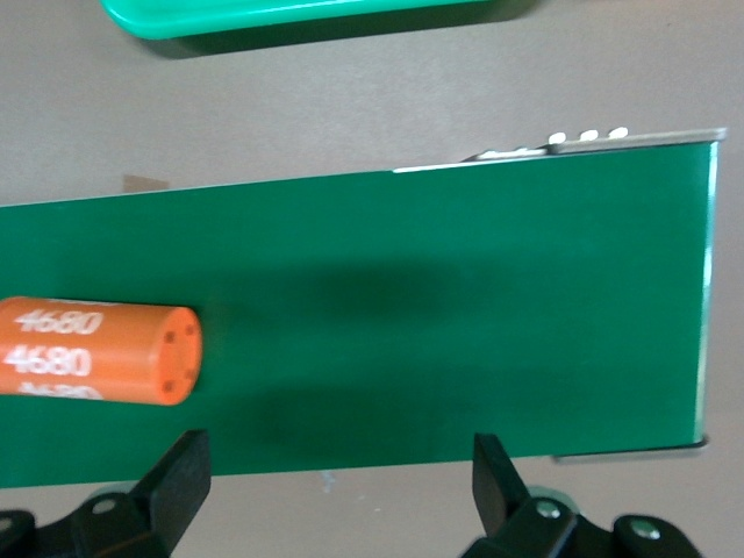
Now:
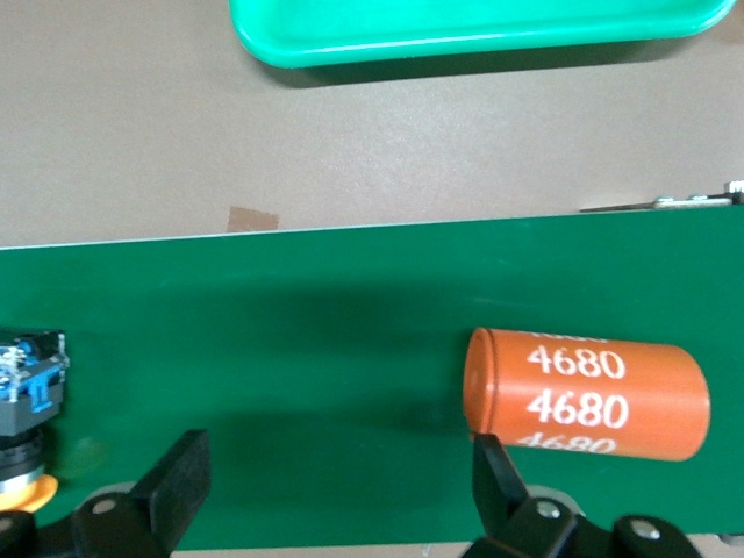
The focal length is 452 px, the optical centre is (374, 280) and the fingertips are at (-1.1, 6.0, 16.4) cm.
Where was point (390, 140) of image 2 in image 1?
[266, 106]
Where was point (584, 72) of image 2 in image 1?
[446, 33]
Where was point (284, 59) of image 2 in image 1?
[152, 31]
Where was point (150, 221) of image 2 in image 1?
[49, 190]
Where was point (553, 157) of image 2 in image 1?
[420, 117]
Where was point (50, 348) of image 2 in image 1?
out of view
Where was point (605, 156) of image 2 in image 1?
[469, 114]
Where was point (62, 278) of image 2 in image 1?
out of view
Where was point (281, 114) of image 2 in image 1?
[163, 85]
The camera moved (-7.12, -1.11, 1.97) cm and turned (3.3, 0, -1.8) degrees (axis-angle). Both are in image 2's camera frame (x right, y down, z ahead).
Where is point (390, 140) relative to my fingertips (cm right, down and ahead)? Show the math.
Same point in image 1: (266, 106)
Lens distortion: small
With the camera's turn undone = (266, 106) rotated by (-3.3, 0, 1.8) degrees = (273, 132)
Shift in x = 273 − 390 = -117 px
Pixels from centre = 273 − 374 = -101 px
Depth = (focal length × move right − pixels from centre × move ahead) ÷ shift = (452 × (-7.12) − (-101) × 1.97) ÷ (-117) = (-3218.24 − (-198.97)) ÷ (-117) = -3019.27 ÷ (-117) = 25.8 cm
Right of the camera = (x − centre x) × depth ÷ focal length = (390 − 374) × 25.8 ÷ 452 = 0.9 cm
Down from the camera = (y − centre y) × depth ÷ focal length = (140 − 280) × 25.8 ÷ 452 = -8.0 cm
Offset = (right, down, depth) − fingertips = (0.9, -8.0, 25.8) − (-1.1, 6.0, 16.4) = (2.0, -14.0, 9.4) cm
Would the fingertips close on that exact spot? no
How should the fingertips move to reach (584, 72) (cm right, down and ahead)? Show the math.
Same point in image 1: (446, 33)
Lens distortion: small
With the camera's turn undone = (446, 33) rotated by (-3.3, 0, 1.8) degrees = (451, 68)
Shift in x = 451 − 584 = -133 px
Pixels from centre = 451 − 374 = 77 px
Depth = (focal length × move right − pixels from centre × move ahead) ÷ shift = (452 × (-7.12) − 77 × 1.97) ÷ (-133) = (-3218.24 − 151.69) ÷ (-133) = -3369.93 ÷ (-133) = 25.3 cm
Right of the camera ≈ 11.9 cm
Down from the camera ≈ -11.8 cm
Offset = (right, down, depth) − fingertips = (11.9, -11.8, 25.3) − (-1.1, 6.0, 16.4) = (13.0, -17.8, 8.9) cm
Would the fingertips close on that exact spot? no
